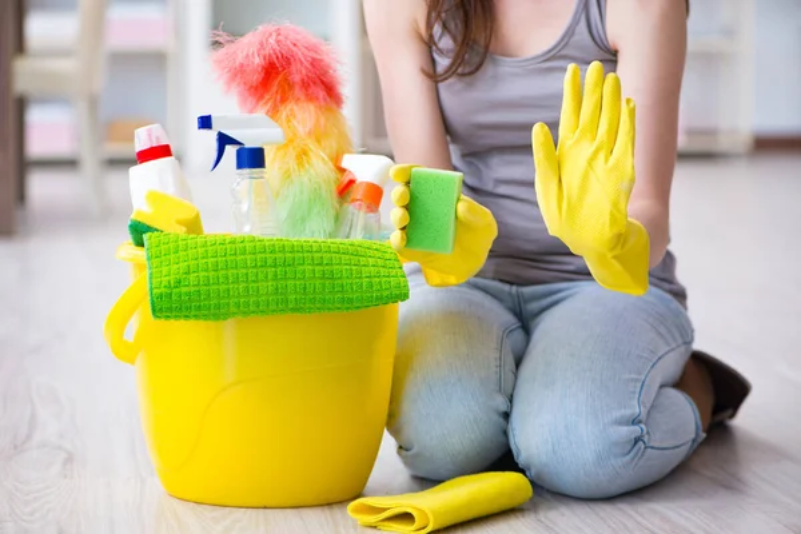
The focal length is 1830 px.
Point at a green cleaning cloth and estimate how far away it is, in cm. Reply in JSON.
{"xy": [267, 275], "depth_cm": 190.4}
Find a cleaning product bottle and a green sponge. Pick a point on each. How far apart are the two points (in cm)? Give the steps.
Cleaning product bottle: at (252, 195), depth ≈ 202.3 cm
Green sponge: at (433, 210), depth ≈ 200.8 cm
Gap in the image plane ≈ 19.9 cm
Depth gap = 202.3 - 200.8 = 1.5 cm
Straight-line distance = sqrt(gap in the image plane^2 + depth gap^2) = sqrt(19.9^2 + 1.5^2) = 20.0 cm
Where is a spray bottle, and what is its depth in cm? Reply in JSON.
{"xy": [248, 167], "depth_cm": 200.8}
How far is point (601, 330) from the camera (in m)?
2.152
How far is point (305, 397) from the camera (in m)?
1.973
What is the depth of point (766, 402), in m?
2.567
